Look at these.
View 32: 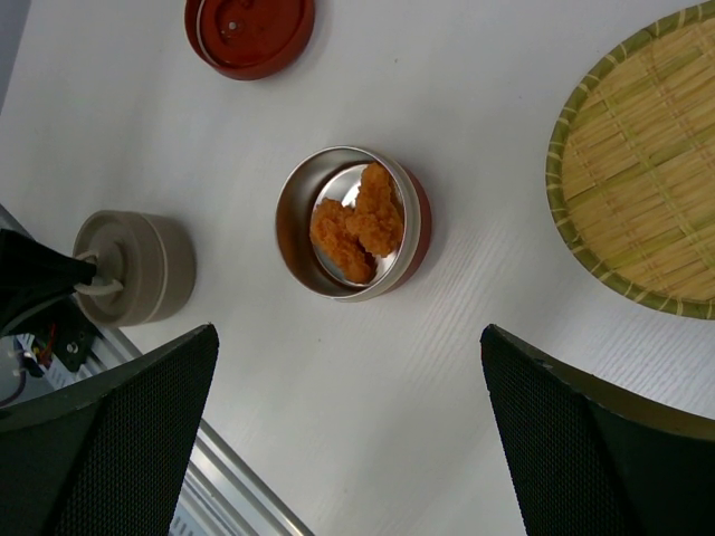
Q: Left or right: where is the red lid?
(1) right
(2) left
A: 2
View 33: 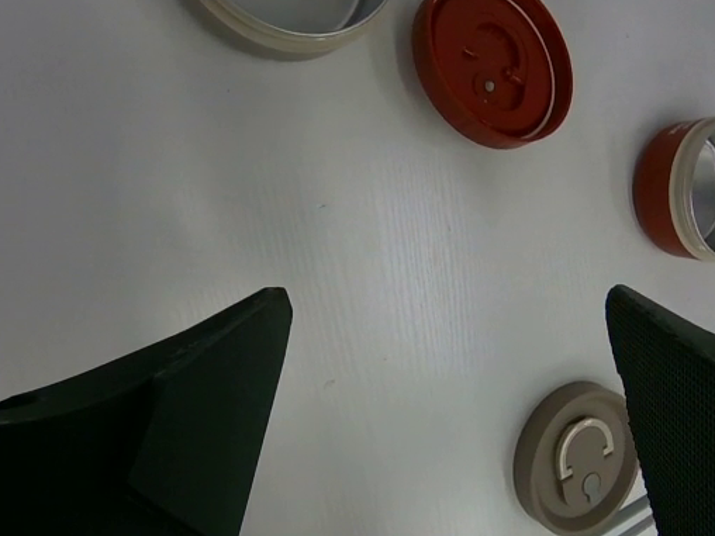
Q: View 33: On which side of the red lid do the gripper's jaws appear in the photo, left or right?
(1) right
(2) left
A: 2
